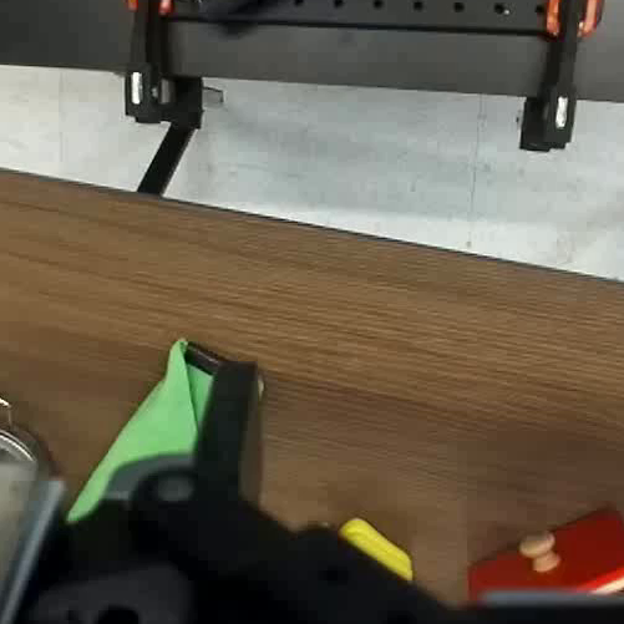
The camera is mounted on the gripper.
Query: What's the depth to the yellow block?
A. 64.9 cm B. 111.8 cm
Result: A.
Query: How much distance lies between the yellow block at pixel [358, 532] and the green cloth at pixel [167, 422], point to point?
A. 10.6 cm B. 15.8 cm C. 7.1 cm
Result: B.
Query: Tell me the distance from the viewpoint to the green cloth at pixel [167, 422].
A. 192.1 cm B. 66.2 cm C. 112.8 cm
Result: B.
